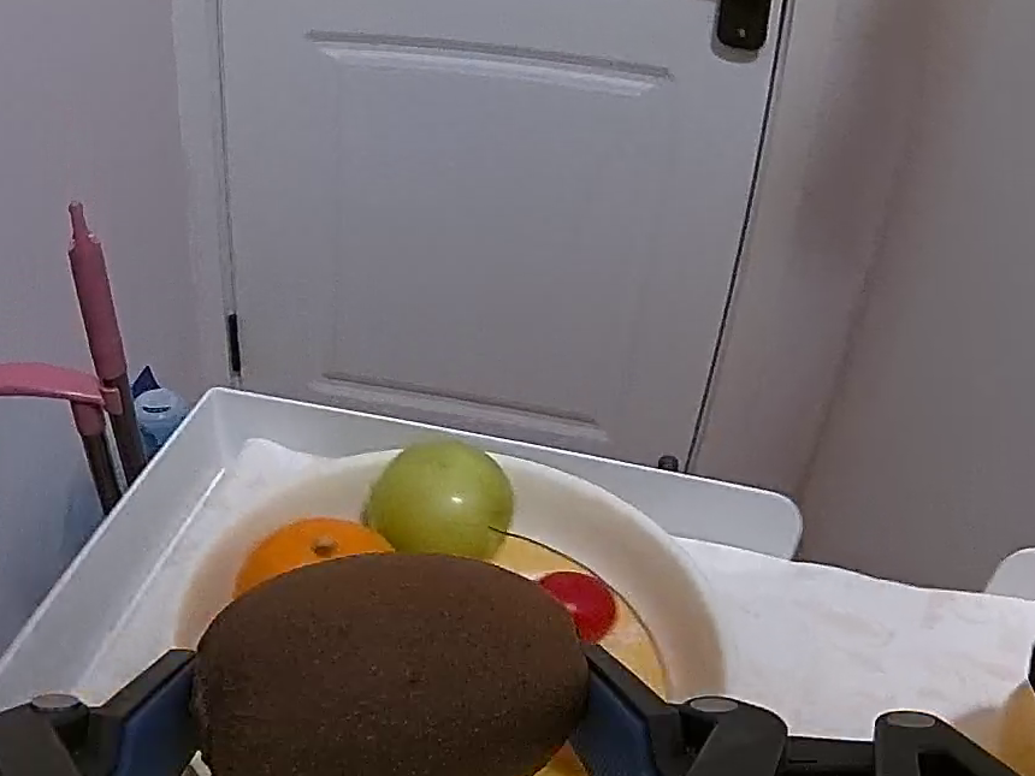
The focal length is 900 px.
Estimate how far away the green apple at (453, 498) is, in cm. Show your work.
Real size ~ 5.7 cm
Edge pixels: (368, 490), (513, 504)
Size in the image = sqrt((513 - 368)**2 + (504 - 490)**2) = 146 px
Distance = focal length * real size / size in the image = 900 * 5.7 / 146 = 35.1 cm
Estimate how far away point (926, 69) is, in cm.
91.6
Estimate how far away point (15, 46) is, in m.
0.861
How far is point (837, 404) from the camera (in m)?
1.230
